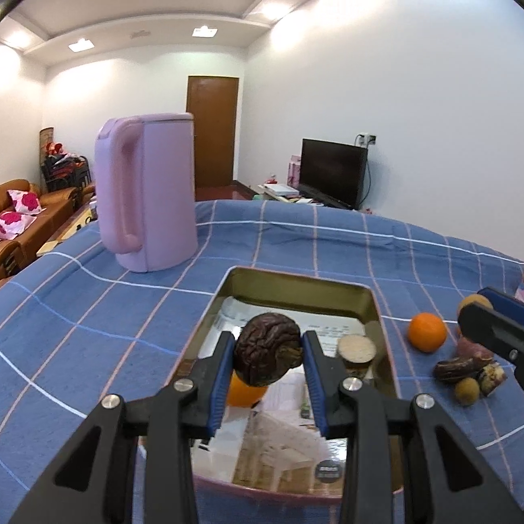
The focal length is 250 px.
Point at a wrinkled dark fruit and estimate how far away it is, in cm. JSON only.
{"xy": [269, 344], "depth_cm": 10.2}
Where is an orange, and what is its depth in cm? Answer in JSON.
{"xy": [428, 331], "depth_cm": 21.0}
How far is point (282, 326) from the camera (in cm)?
10.8
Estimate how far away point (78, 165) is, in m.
2.525
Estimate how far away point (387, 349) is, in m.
0.166
